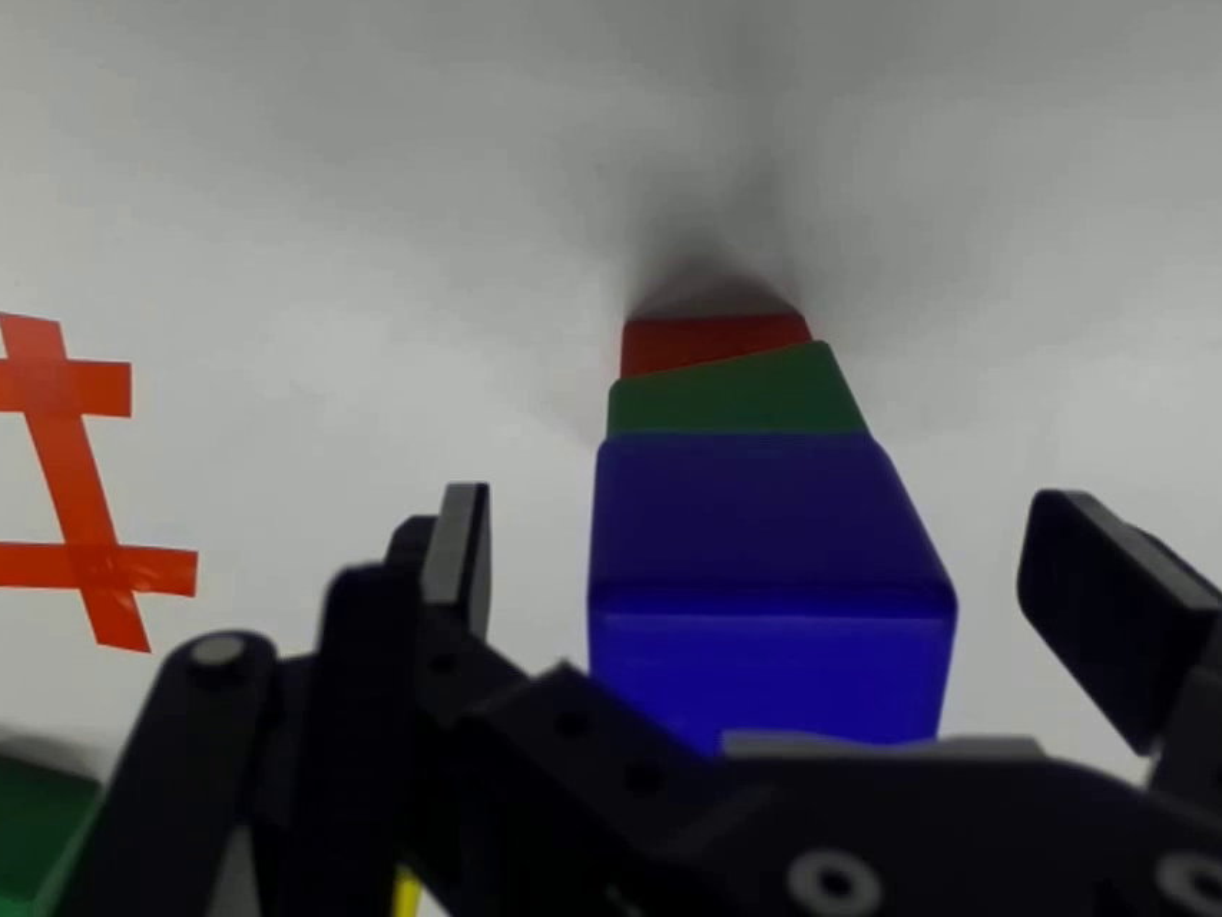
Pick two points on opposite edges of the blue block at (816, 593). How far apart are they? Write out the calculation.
Actual size ≈ 4.9 cm
Endpoints: (589, 593), (954, 593)
Size in pixels = 954 - 589 = 365 px
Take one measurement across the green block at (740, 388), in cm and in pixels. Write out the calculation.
Actual size ≈ 5.1 cm
Endpoints: (610, 390), (848, 387)
Size in pixels = sqrt((848 - 610)^2 + (390 - 387)^2) = 238 px
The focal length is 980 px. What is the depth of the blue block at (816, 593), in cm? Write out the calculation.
Distance from the camera = focal length * actual size / size in pixels = 980 * 4.9 / 365 = 13.2 cm
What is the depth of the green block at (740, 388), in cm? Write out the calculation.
Distance from the camera = focal length * actual size / size in pixels = 980 * 5.1 / 238 = 21.0 cm
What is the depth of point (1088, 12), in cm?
23.3
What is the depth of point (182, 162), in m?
0.263
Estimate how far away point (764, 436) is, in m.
0.170
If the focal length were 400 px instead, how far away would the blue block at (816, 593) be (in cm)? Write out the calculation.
Distance from the camera = focal length * actual size / size in pixels = 400 * 4.9 / 365 = 5.4 cm
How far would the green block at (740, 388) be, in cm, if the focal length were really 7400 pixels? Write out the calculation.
Distance from the camera = focal length * actual size / size in pixels = 7400 * 5.1 / 238 = 158.6 cm
